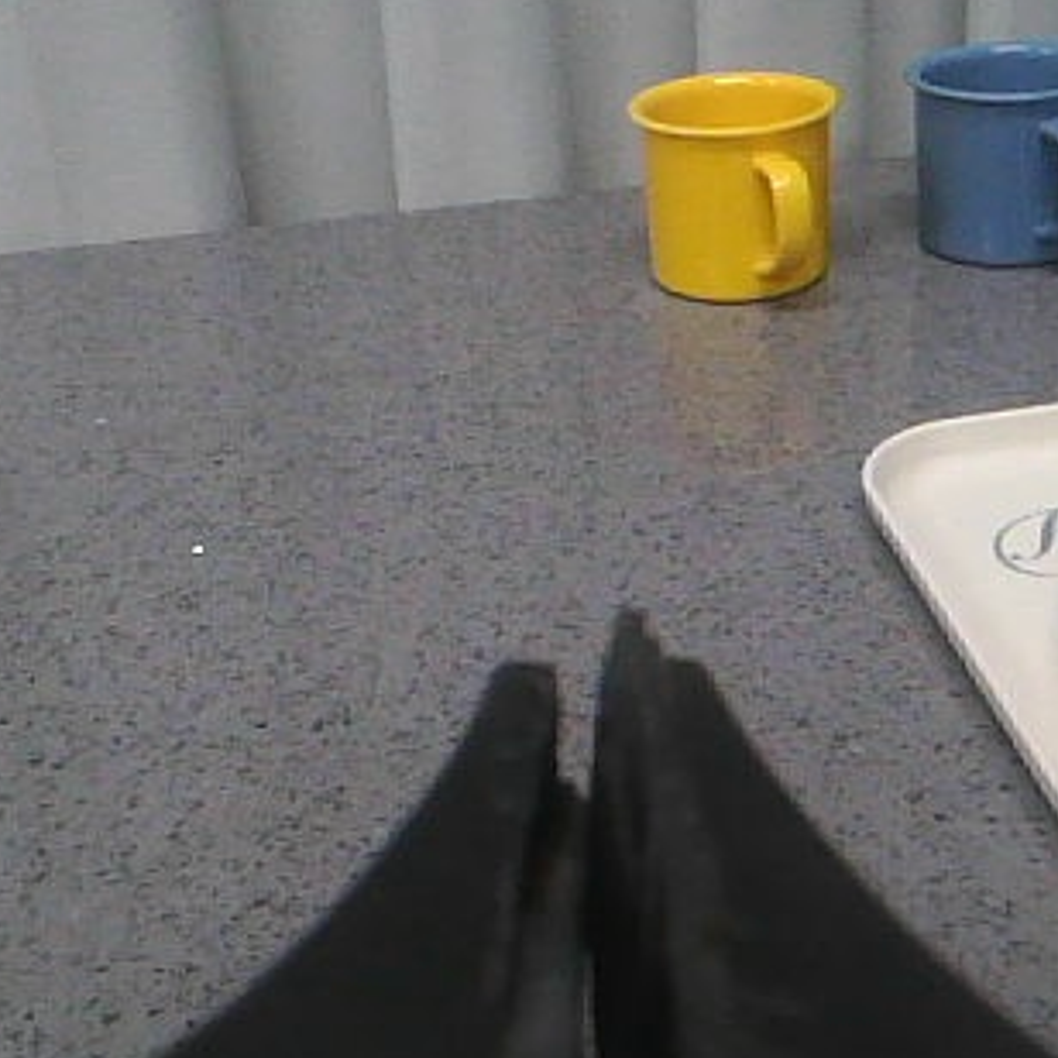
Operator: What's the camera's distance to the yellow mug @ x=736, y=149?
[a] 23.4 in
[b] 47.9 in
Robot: a
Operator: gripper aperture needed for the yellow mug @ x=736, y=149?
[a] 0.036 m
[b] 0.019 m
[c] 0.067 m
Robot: c
